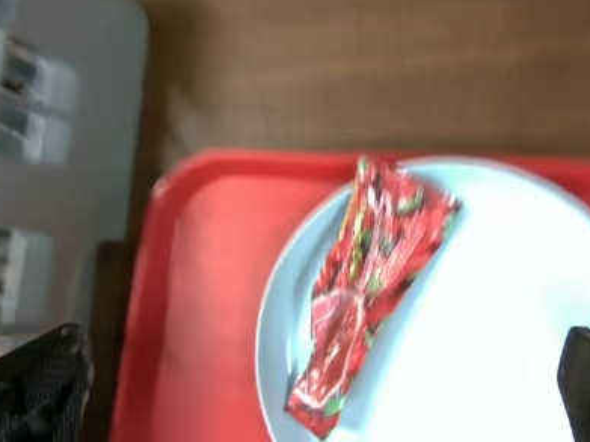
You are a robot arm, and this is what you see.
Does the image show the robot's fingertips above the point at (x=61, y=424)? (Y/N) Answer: Y.
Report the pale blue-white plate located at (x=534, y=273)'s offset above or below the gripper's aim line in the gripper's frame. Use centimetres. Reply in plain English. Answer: Move the gripper 7.1 cm down.
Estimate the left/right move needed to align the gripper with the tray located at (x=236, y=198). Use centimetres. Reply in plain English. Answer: 5.3 cm left, roughly.
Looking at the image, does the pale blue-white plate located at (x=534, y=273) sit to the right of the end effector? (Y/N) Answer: Y
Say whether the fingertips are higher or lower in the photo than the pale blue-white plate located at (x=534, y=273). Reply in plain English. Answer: In the photo, the fingertips appear lower than the pale blue-white plate located at (x=534, y=273).
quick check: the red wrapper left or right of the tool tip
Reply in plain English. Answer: Right, that's it.
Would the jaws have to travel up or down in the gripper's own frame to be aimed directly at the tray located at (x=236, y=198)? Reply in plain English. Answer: It's down.
